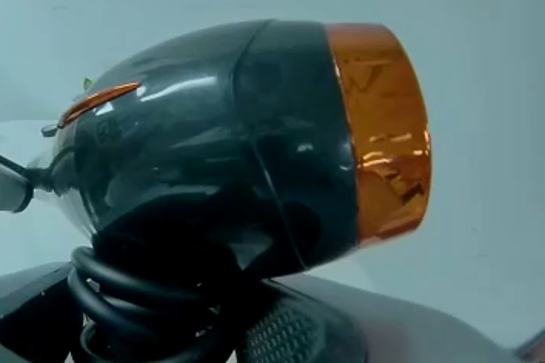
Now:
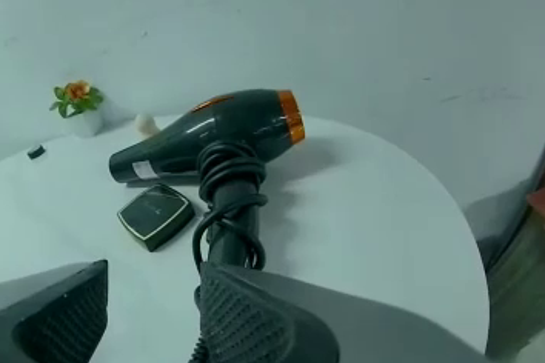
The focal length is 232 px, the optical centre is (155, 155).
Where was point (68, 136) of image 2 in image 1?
hidden
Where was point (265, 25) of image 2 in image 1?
hidden
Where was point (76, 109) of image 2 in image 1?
hidden
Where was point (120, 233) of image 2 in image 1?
hidden
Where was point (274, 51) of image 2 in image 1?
hidden
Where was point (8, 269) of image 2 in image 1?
out of view
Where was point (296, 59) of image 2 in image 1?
hidden
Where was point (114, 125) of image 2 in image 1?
hidden
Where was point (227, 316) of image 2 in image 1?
on the gripper
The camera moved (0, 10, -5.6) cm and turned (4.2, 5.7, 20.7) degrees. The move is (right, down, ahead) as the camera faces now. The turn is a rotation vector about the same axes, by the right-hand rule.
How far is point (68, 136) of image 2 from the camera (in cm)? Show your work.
Match in image 1: hidden, so can't triangulate
Estimated depth ≈ 66.3 cm
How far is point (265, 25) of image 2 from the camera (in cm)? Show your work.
Match in image 1: hidden, so can't triangulate
Estimated depth ≈ 37.6 cm
